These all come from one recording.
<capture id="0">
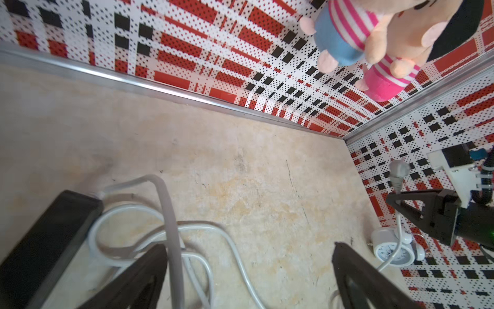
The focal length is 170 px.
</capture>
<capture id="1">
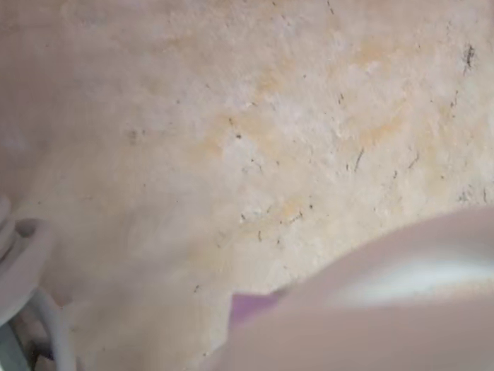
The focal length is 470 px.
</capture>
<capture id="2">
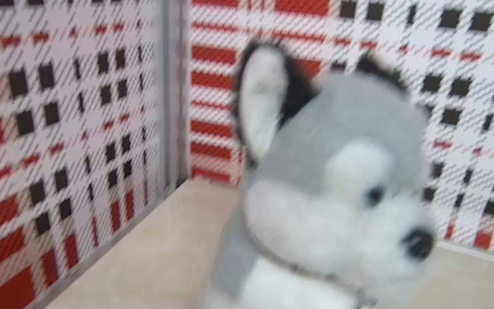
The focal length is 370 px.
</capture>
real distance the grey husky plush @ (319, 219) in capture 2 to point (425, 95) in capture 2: 35.6 centimetres
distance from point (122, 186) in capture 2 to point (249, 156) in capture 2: 35.1 centimetres
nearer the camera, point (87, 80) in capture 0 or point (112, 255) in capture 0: Point (112, 255) in capture 0
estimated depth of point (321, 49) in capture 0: 26.2 centimetres
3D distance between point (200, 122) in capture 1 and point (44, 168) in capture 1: 8.1 centimetres
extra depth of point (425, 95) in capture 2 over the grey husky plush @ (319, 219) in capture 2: 29.1 centimetres
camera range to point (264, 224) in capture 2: 19.4 centimetres
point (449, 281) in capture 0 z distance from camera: 49.0 centimetres
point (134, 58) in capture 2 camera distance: 48.0 centimetres
